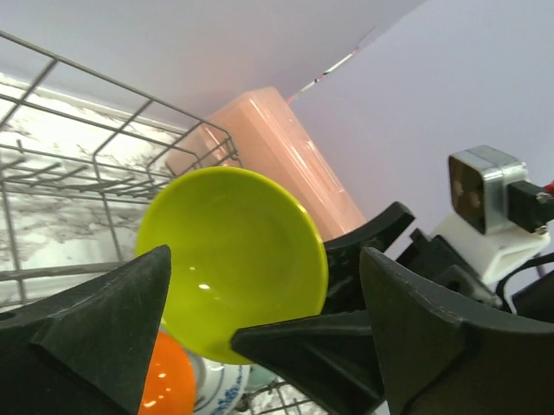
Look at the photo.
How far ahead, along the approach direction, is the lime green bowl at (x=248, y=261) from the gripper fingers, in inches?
~1.2 inches
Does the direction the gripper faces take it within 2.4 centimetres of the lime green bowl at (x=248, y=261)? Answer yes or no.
no
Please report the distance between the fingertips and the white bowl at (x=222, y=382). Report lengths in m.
~0.239 metres
